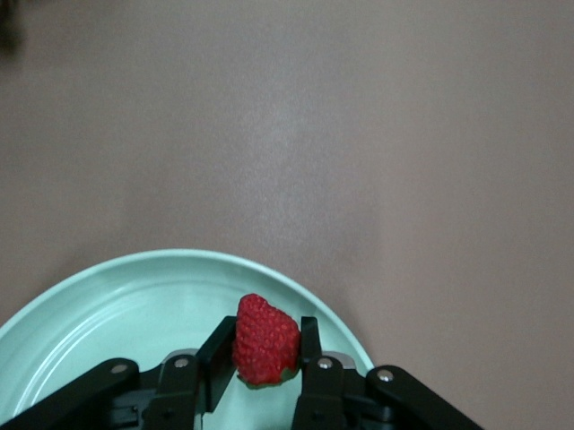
(1) How far is the spot at pixel x=343, y=180 from me, looking through this camera? Answer in centimeters. Answer in a sentence.
Solution: The camera is separated from the spot at pixel x=343, y=180 by 20.1 centimeters.
(2) Which is the closer of the two, the strawberry at x=265, y=340 or the spot at pixel x=266, y=395? Answer in a sentence.
Solution: Between the strawberry at x=265, y=340 and the spot at pixel x=266, y=395, the one more in the foreground is the strawberry at x=265, y=340.
(3) How far is the spot at pixel x=497, y=382 from me, looking through this camera? Answer in centimeters. Answer in a sentence.
Solution: The spot at pixel x=497, y=382 is at a depth of 18.7 centimeters.
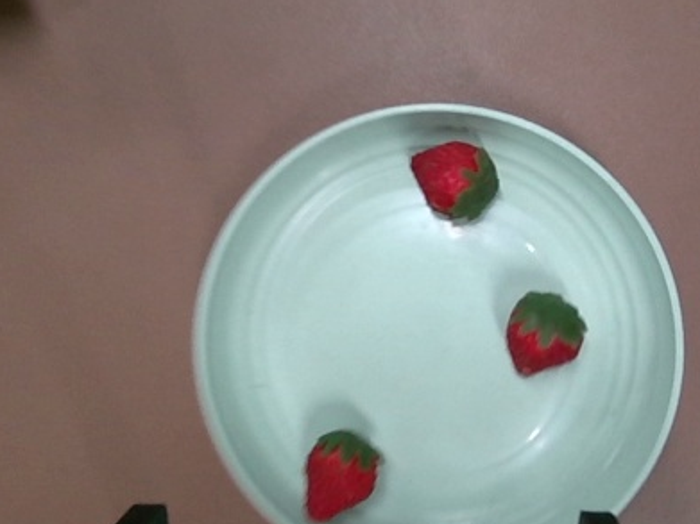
(4) How far is the spot at pixel x=571, y=503 from me, looking through this camera? Answer in centimeters. Answer in a sentence.
Solution: The camera is separated from the spot at pixel x=571, y=503 by 27.9 centimeters.
(5) Which is the closer of the two, the spot at pixel x=629, y=206 or the spot at pixel x=396, y=50? Answer in a sentence.
Solution: Between the spot at pixel x=629, y=206 and the spot at pixel x=396, y=50, the one more in the foreground is the spot at pixel x=629, y=206.
(6) How far is the pale mint-green round plate at x=242, y=385 from me, looking through this camera? Answer in centimeters. Answer in a sentence.
Solution: The pale mint-green round plate at x=242, y=385 is at a depth of 30.7 centimeters.
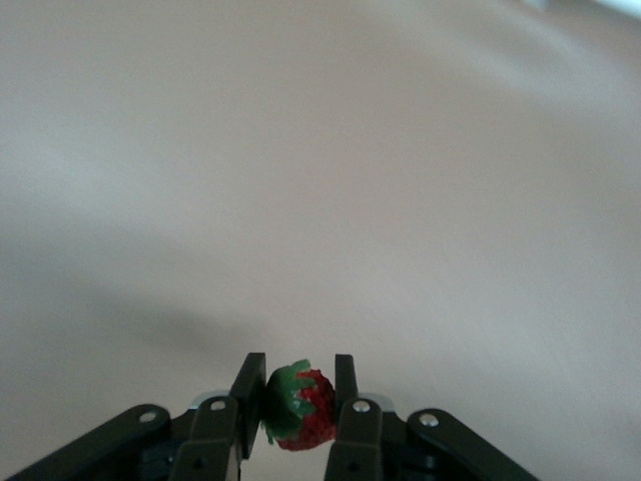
(7) How far is the strawberry at x=301, y=409 from me, looking through this camera? Answer in centimeters. Answer in a sentence.
Solution: The camera is separated from the strawberry at x=301, y=409 by 13.3 centimeters.
(8) Which is the closer of the two, the spot at pixel x=573, y=193 or the spot at pixel x=271, y=418? Answer in a sentence.
Solution: Between the spot at pixel x=573, y=193 and the spot at pixel x=271, y=418, the one more in the foreground is the spot at pixel x=271, y=418.
(9) How far is the spot at pixel x=412, y=111 from me, looking through this camera? Answer in centimeters. Answer in a sentence.
Solution: The spot at pixel x=412, y=111 is at a depth of 29.3 centimeters.
